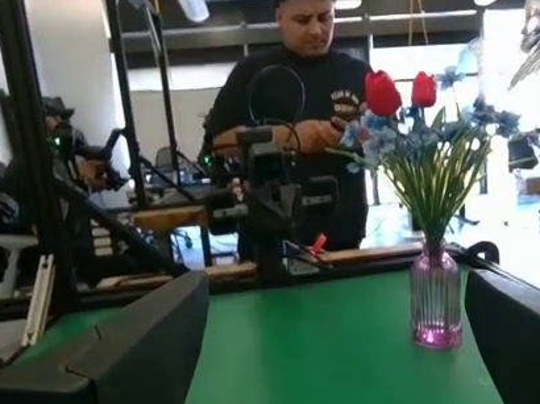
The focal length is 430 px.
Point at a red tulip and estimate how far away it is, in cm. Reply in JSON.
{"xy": [383, 100], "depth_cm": 45.5}
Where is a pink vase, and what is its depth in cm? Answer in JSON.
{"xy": [433, 274], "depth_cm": 50.6}
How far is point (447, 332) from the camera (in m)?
0.503
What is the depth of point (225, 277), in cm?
77.0
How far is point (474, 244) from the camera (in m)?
0.804
